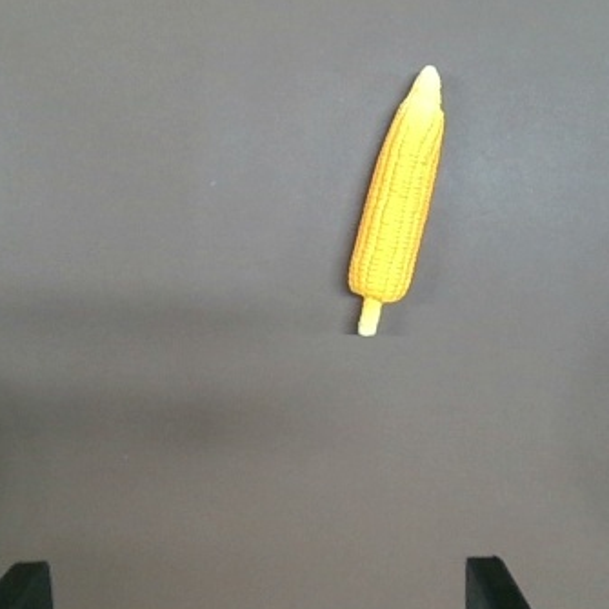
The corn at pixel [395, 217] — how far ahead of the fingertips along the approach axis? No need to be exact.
Approx. 38 centimeters.

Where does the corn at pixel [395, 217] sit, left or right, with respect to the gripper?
Right.

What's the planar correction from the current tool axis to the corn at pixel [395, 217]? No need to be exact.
Right: 8 centimeters; up: 9 centimeters.

